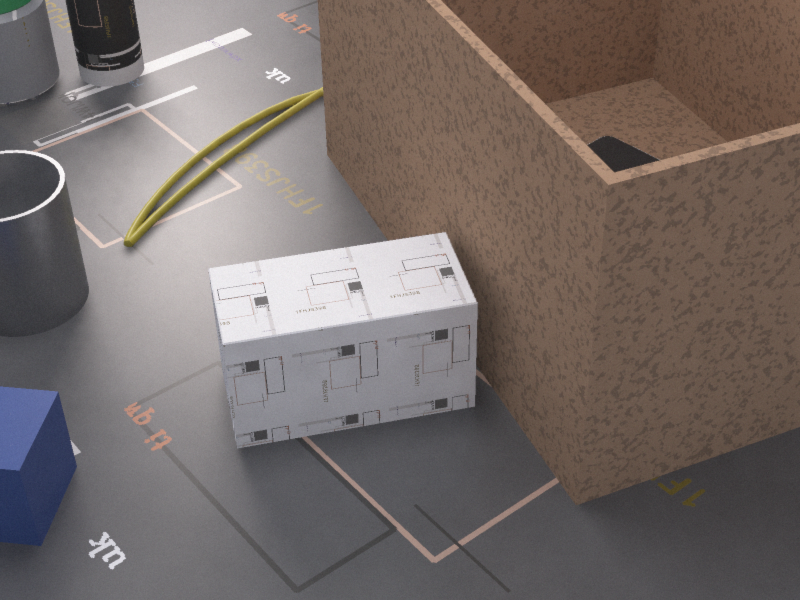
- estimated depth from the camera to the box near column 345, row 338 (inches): 29.4
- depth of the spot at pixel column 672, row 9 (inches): 41.4
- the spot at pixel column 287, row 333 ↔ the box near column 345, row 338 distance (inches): 1.4
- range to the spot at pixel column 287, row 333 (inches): 28.9
